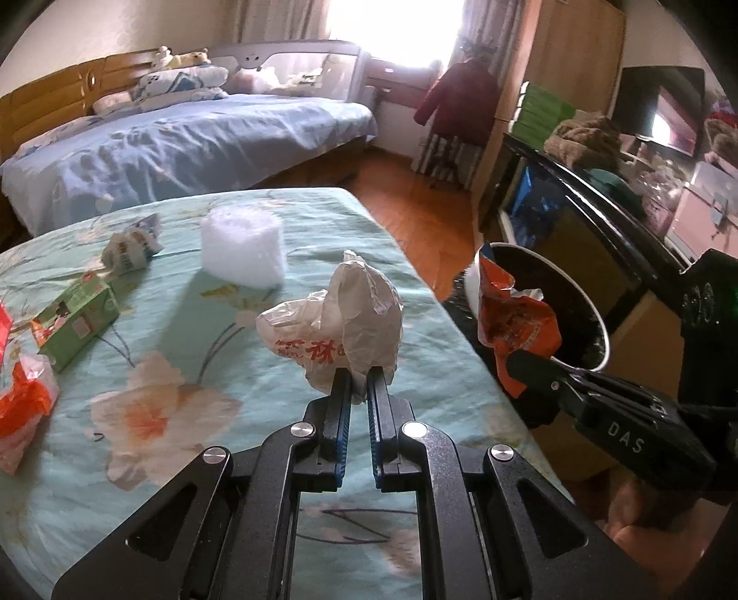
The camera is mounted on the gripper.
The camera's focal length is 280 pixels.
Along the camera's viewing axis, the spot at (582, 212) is 16.0 inches out.
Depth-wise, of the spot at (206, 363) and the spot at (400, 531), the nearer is the spot at (400, 531).
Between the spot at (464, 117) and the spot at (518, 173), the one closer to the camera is the spot at (518, 173).
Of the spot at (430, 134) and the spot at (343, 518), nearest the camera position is the spot at (343, 518).
